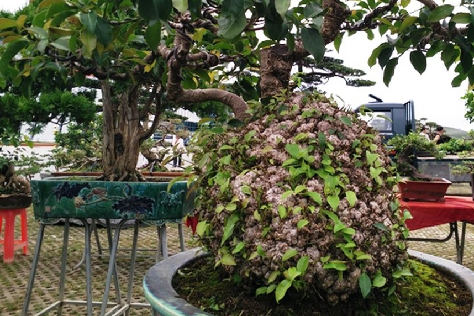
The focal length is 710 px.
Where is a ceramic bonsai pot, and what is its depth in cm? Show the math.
Location: (108, 199)
Endpoints: (33, 196), (190, 201)
Size in pixels = sqrt((190 - 33)**2 + (201 - 196)**2) = 157 px
Physical size ~ 71.5 cm
Depth = focal length * physical size / size in pixels = 710 * 71.5 / 157 = 323.3 cm
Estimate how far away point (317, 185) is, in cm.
238.7
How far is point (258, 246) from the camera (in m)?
2.343
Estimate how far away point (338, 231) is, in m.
2.343
